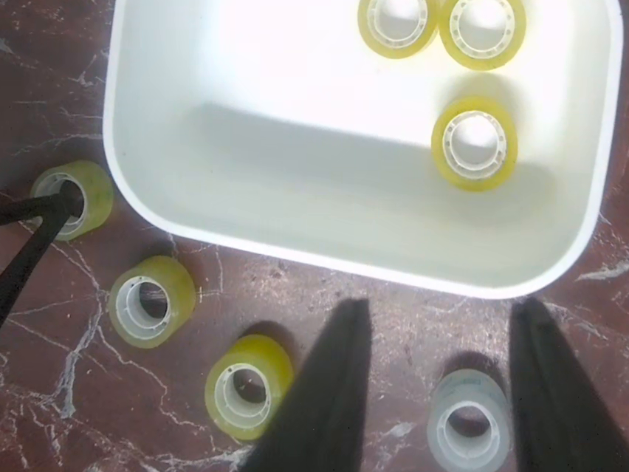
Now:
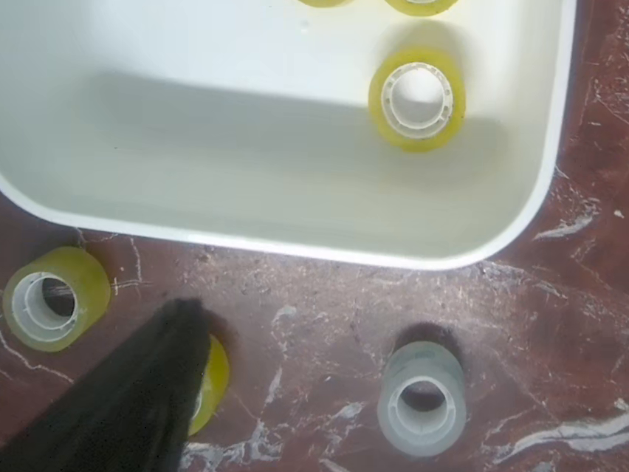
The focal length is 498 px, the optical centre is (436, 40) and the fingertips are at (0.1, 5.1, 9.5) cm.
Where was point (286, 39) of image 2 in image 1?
[362, 84]
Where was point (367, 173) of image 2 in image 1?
[426, 207]
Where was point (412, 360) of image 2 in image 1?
[460, 386]
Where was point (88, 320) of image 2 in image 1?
[177, 323]
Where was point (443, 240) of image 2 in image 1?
[494, 272]
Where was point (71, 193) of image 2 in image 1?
[180, 208]
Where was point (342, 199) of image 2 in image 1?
[404, 230]
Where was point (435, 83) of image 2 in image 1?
[490, 129]
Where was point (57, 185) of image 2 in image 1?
[169, 200]
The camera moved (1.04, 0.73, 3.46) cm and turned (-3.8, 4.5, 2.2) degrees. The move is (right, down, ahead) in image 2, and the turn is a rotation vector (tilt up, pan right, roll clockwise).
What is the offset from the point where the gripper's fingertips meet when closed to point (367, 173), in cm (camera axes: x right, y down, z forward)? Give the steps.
Same point in image 1: (426, 207)
Lens distortion: small
With the camera's turn undone = (426, 207) rotated by (3.8, -4.5, -2.2) degrees = (393, 173)
Shift in x = 393 - 367 = 26 px
Pixels from centre = 393 - 436 = -43 px
Depth = (focal length * move right - pixels from centre * move ahead) / shift = (498 * 1.04 - (-43) * 3.46) / 26 = (517.92 - (-148.78)) / 26 = 666.7 / 26 = 25.6 cm
Right of the camera ~ -3.6 cm
Down from the camera ~ 6.4 cm
From the fingertips = (right, down, depth) - fingertips = (-3.6, 6.4, 25.6) - (0.1, 5.1, 9.5) = (-3.7, 1.3, 16.1) cm
Is that point where the fingertips would close? no
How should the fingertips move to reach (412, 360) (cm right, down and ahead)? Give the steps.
Same point in image 1: (460, 386)
Lens distortion: small, but non-square pixels can throw off triangulation
Depth by eye ~ 26.5 cm
Right of the camera ~ -1.3 cm
Down from the camera ~ 15.9 cm
From the fingertips = (right, down, depth) - fingertips = (-1.3, 15.9, 26.5) - (0.1, 5.1, 9.5) = (-1.4, 10.8, 17.0) cm
Is that point where the fingertips would close? no
